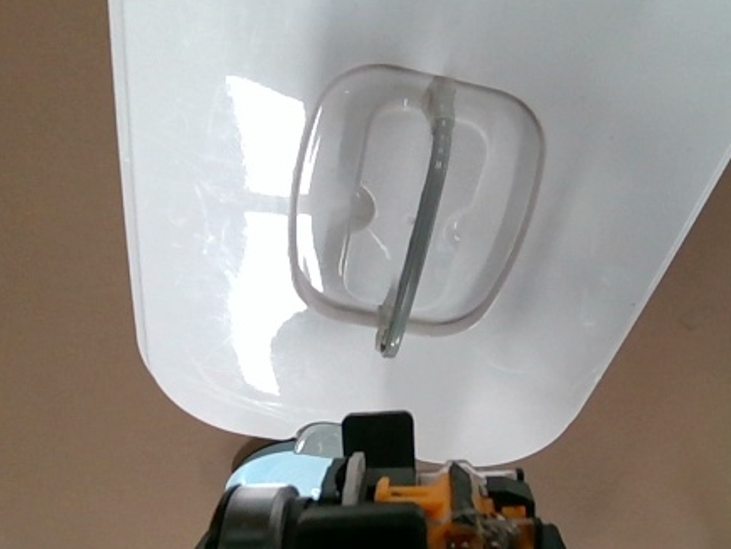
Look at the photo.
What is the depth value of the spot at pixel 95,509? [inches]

about 29 in

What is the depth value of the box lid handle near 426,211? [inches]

about 10 in

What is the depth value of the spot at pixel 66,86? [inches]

about 17 in

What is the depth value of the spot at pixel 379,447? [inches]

about 7 in

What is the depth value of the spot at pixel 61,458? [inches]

about 26 in

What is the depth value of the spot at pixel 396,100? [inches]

about 10 in

